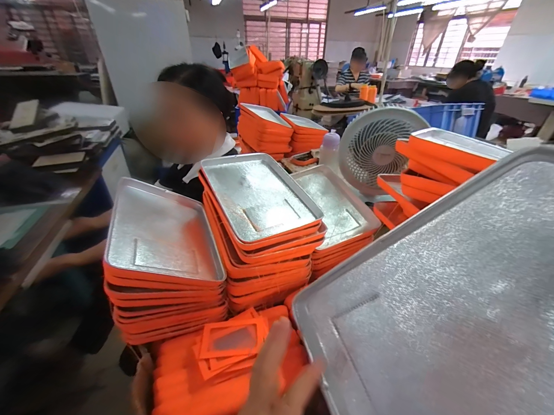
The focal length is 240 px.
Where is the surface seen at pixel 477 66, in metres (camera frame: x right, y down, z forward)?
(1.462, -1.034, 1.761)

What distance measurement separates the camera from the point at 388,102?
2.426 m

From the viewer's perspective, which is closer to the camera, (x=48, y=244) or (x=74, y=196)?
(x=48, y=244)

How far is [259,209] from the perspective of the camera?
490 millimetres

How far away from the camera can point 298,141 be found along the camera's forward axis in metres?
1.139

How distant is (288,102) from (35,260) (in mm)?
2101

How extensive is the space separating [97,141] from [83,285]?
2.146 feet

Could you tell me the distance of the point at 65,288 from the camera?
1007 mm

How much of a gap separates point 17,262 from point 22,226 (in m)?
0.155

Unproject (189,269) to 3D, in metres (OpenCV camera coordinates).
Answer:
(-0.147, 0.104, 0.403)

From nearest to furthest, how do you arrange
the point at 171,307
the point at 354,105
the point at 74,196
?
1. the point at 171,307
2. the point at 74,196
3. the point at 354,105

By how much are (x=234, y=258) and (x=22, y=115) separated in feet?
4.469

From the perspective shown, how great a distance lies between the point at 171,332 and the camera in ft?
1.383

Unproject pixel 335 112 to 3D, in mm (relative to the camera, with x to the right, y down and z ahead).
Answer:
(342, -553, 1399)

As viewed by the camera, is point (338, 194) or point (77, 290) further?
point (77, 290)

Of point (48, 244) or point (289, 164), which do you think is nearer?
point (48, 244)

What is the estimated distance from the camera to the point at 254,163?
1.985ft

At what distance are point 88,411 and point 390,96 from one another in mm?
3008

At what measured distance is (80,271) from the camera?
1.009 m

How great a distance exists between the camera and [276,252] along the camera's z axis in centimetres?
42.8

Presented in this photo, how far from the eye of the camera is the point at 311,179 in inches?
26.91

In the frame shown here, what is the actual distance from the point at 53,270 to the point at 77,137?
659 mm

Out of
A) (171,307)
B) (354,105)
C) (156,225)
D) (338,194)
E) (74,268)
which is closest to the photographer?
(171,307)
